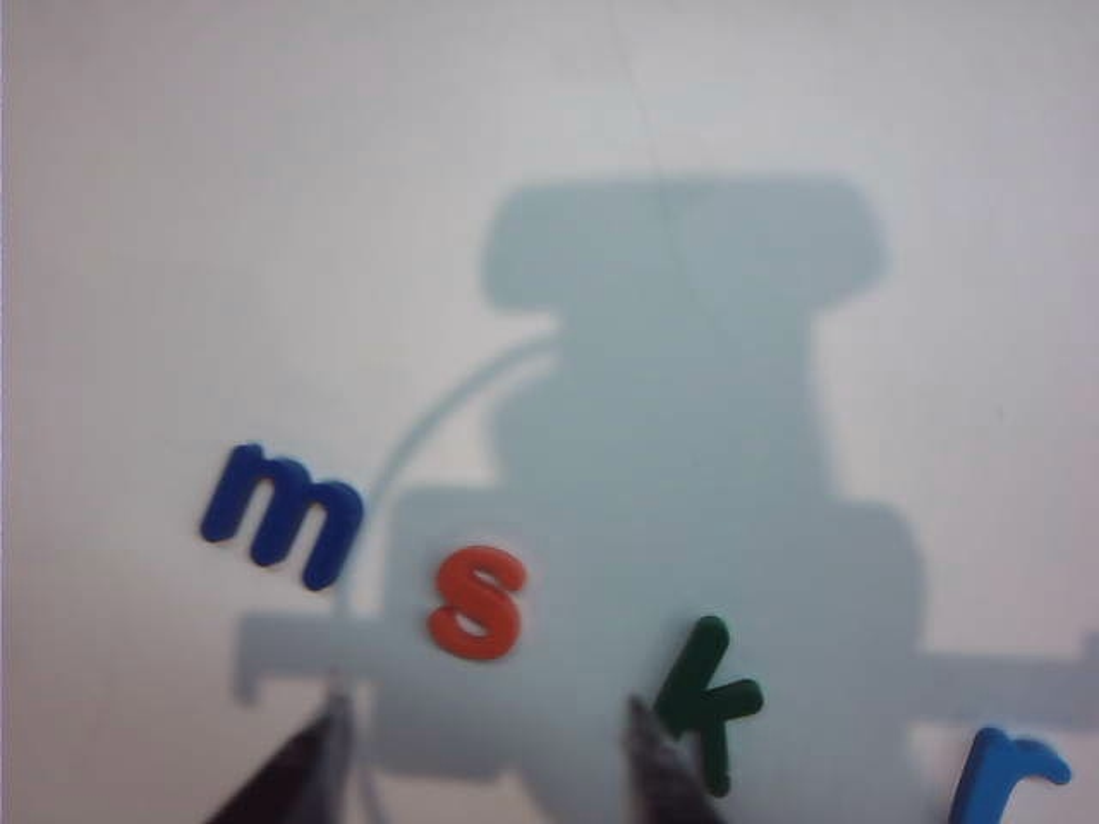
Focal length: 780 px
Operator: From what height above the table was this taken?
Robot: The camera is 16.9 centimeters above the table.
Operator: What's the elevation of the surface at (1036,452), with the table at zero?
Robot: The surface at (1036,452) is 0.0 centimeters above the table.
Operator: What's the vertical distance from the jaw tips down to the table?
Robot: To bring its tips level with the table, the hand must descend 7.4 centimeters.
